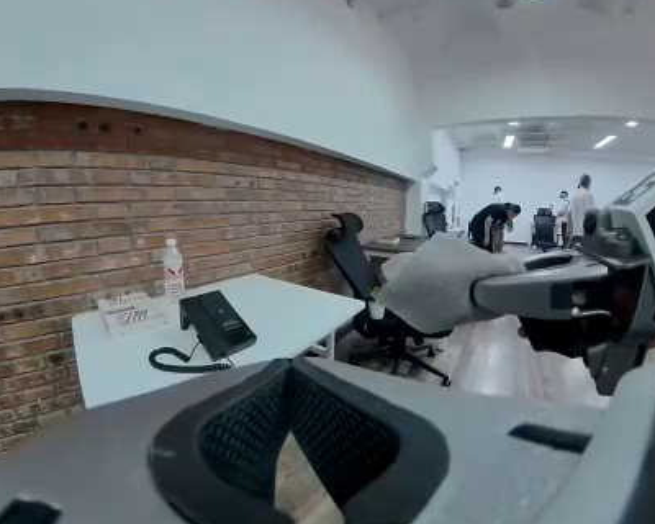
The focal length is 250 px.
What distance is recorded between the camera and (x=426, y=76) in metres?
2.65

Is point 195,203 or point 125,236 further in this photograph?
point 195,203

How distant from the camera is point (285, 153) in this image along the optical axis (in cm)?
127.1

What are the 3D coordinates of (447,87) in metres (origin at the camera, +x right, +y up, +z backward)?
(1.562, 2.084, -2.550)

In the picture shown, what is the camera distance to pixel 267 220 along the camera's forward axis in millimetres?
1232

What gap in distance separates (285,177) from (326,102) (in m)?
0.54

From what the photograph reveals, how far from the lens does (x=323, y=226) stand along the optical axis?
1657mm

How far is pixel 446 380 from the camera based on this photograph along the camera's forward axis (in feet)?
4.74

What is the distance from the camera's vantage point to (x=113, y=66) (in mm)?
428

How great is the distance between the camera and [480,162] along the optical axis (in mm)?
4770

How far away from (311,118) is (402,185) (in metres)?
2.00

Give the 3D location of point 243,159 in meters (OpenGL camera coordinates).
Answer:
(-0.387, 0.483, -1.052)

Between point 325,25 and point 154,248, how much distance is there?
168.8 cm

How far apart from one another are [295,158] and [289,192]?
213 mm

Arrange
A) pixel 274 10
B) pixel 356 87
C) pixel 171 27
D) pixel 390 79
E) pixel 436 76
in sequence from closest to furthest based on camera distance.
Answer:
pixel 171 27, pixel 274 10, pixel 356 87, pixel 390 79, pixel 436 76

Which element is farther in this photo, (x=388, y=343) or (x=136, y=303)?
(x=388, y=343)

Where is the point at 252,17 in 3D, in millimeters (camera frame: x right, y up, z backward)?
(-293, 1115, -782)

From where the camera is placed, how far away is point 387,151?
2.12 m

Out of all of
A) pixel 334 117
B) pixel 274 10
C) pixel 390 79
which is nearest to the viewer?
pixel 274 10

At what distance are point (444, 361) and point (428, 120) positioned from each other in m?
2.72

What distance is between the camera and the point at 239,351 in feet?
1.73

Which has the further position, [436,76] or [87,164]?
[436,76]

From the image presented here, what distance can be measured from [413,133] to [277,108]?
236.4 centimetres
